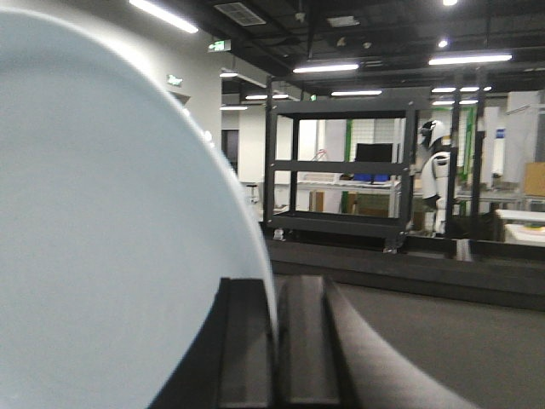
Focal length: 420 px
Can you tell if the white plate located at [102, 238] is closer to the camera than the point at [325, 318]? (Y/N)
N.

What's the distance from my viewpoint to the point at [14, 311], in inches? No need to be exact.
6

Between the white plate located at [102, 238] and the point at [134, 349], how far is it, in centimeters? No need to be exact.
4

